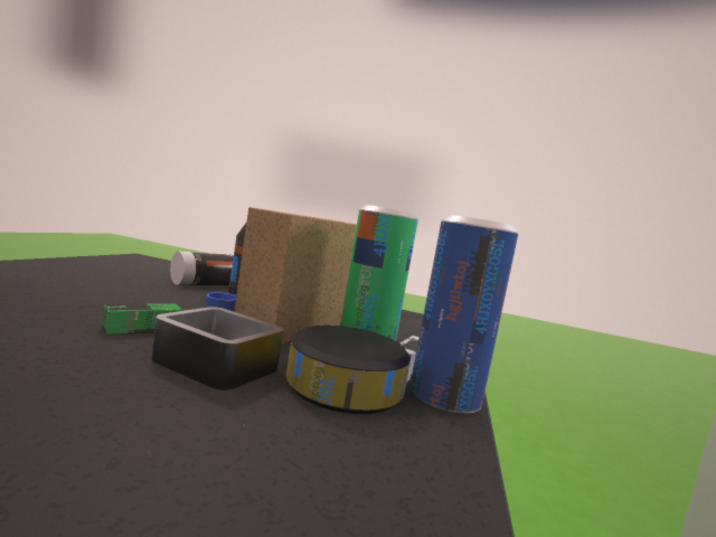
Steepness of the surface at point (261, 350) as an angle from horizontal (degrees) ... 90
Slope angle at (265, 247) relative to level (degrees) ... 90
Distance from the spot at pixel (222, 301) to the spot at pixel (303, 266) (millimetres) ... 119
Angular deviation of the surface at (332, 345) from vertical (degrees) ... 90
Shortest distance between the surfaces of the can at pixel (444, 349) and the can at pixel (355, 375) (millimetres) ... 6
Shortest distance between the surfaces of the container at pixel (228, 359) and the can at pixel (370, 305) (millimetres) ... 69
